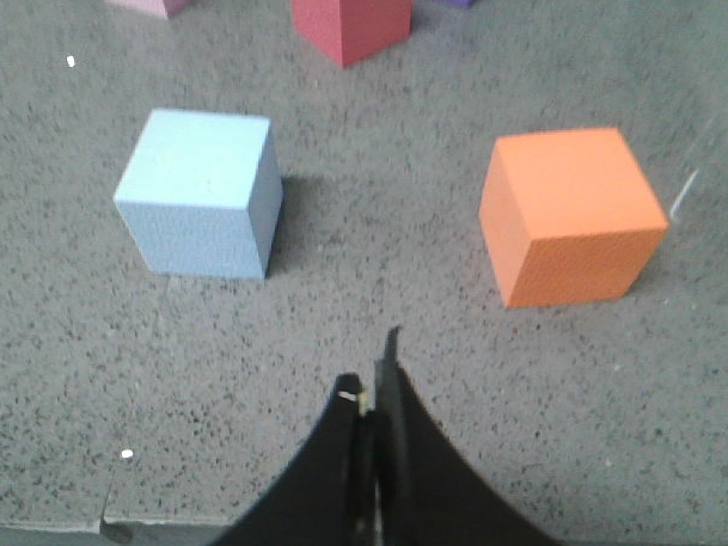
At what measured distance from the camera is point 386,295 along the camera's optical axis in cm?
29.8

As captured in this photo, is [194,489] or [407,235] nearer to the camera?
[194,489]

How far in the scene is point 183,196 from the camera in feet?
0.847

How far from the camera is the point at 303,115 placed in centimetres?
37.2

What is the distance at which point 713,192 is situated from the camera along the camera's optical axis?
33.6 cm

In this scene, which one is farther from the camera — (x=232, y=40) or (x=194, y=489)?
(x=232, y=40)

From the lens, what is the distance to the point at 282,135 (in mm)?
362

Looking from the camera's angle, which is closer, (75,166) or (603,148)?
(603,148)

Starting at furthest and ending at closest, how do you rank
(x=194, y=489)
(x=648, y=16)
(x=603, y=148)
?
(x=648, y=16) > (x=603, y=148) > (x=194, y=489)

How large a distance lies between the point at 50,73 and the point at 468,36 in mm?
288

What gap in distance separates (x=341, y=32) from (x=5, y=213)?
0.226 m

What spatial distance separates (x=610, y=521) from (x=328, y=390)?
12.7cm

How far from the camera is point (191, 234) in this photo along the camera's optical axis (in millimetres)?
274

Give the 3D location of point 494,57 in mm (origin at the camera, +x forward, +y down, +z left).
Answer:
(405, -149, -90)

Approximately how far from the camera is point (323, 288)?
0.984ft

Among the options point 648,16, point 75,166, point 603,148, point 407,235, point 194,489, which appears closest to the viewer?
point 194,489

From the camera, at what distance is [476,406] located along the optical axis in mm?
265

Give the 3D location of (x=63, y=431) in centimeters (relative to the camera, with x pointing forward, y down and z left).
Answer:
(25.9, 6.9, 13.0)

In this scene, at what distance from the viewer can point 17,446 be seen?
0.256m

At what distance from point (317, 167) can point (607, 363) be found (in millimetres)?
189

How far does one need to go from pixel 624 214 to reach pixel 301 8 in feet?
0.865

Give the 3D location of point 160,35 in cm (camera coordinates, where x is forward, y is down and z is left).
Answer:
(41.8, -17.0, 14.5)

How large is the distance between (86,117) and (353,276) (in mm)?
206
